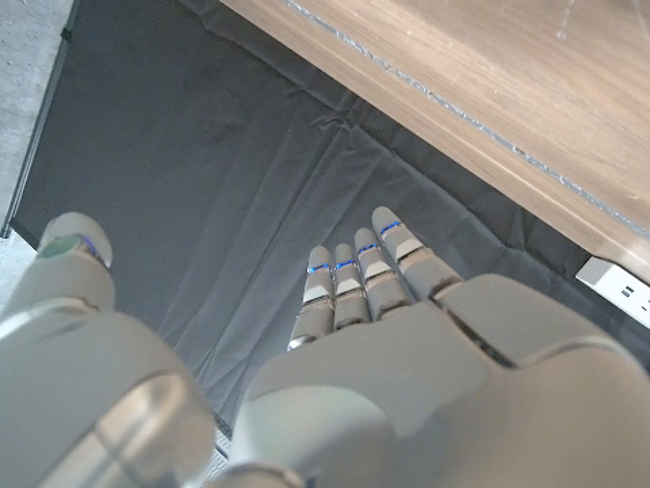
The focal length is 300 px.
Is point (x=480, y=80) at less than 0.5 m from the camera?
Yes
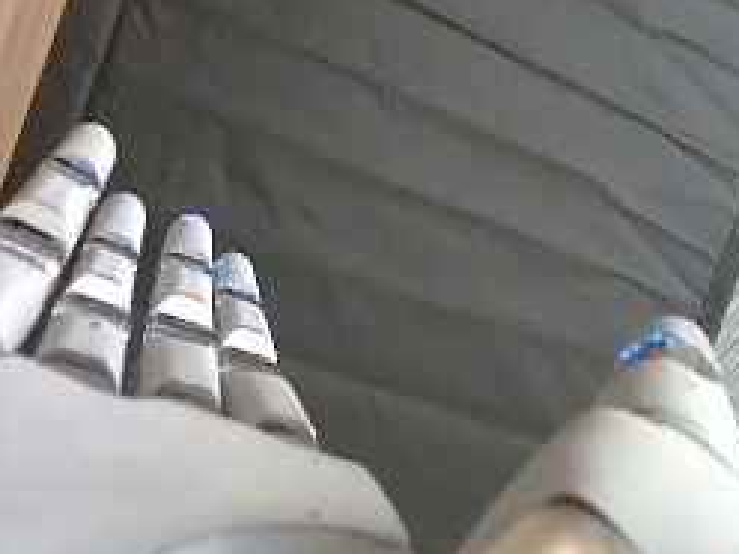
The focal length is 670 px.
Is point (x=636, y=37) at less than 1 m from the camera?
Yes
